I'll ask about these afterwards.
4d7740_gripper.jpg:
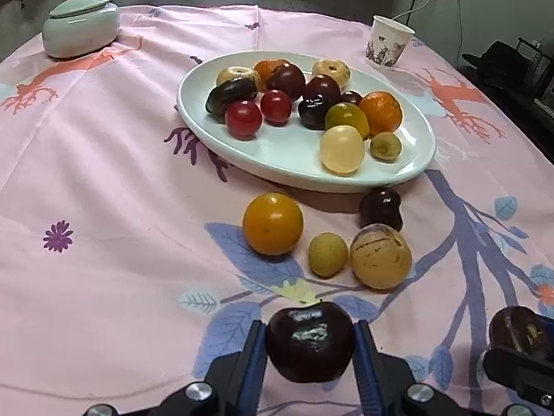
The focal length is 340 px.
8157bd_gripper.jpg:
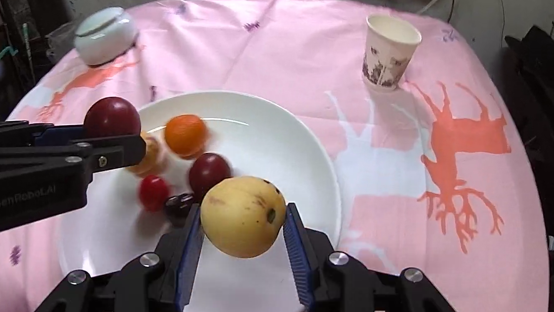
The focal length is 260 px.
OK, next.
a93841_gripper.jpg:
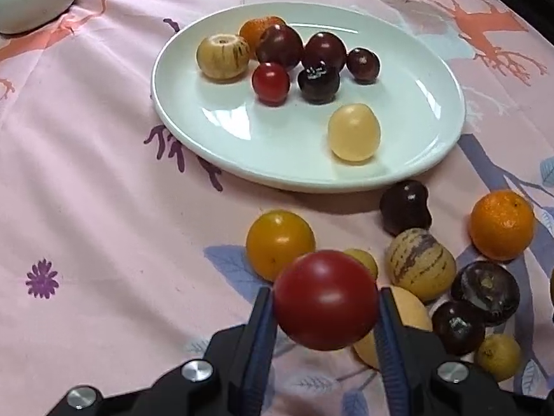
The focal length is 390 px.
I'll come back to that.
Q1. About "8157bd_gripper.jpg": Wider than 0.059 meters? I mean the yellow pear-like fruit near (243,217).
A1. no

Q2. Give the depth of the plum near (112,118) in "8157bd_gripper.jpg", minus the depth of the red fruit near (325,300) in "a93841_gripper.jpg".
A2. 0.040 meters

